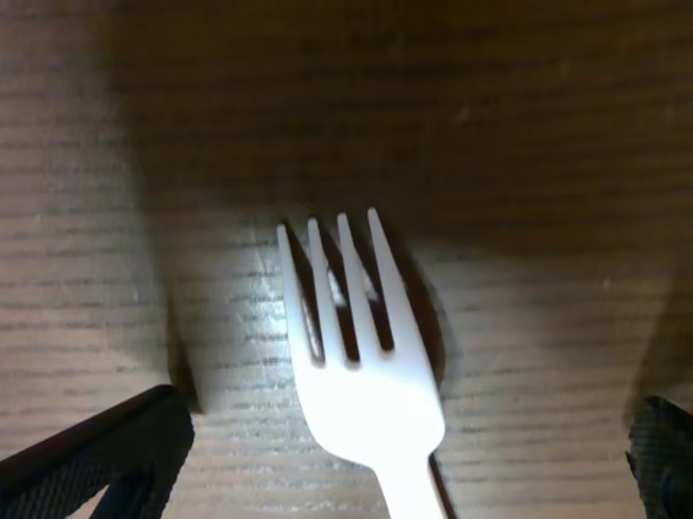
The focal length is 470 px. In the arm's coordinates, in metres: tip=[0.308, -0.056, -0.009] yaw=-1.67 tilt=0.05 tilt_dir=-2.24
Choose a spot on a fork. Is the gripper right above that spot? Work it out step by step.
Fork: pixel (371, 398)
Where the gripper would land: (405, 428)
Offset right in the picture ≈ -0.007 m
Offset up in the picture ≈ 0.008 m
Picture right, in the arm's axes = (cos(yaw), sin(yaw)) = (cos(-1.67), sin(-1.67)) = (-0.099, -0.995)
Picture up, in the arm's axes = (-sin(yaw), cos(yaw)) = (0.995, -0.099)
Move = offset right × picture right + offset up × picture up = -0.007 × (-0.099, -0.995) + 0.008 × (0.995, -0.099) = (0.009, 0.006) m
Goal = tip + move = (0.308, -0.056) + (0.009, 0.006) = (0.317, -0.050) m
Length of the move = √(0.009² + 0.006²) = 0.011 m
Lined up (within 0.02 m)? 0.011 < 0.02, so yes
